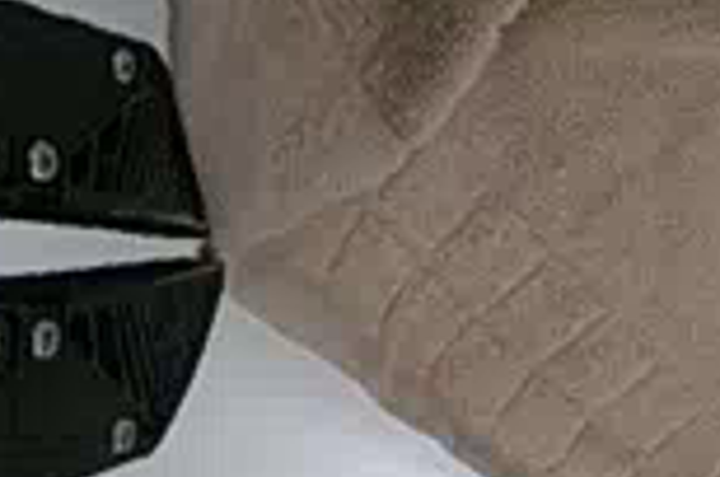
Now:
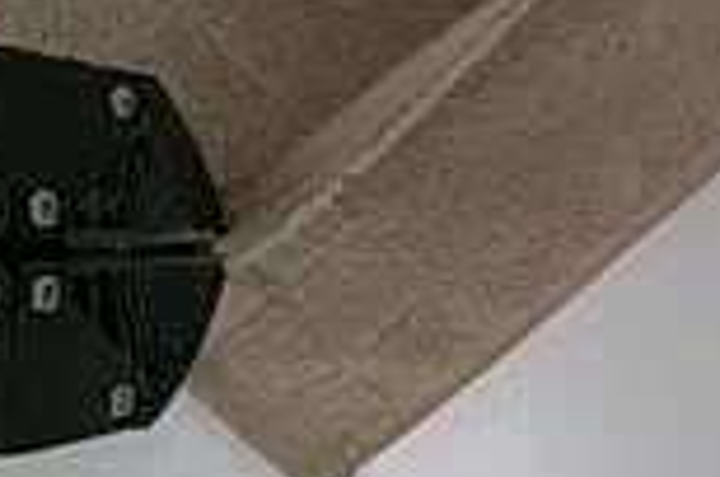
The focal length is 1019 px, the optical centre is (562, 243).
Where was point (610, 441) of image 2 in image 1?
out of view
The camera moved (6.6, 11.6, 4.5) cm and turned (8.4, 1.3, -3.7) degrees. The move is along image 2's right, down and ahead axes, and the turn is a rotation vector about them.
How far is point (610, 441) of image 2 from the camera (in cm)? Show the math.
Match in image 1: out of view, so can't triangulate
Depth ~ 34.0 cm
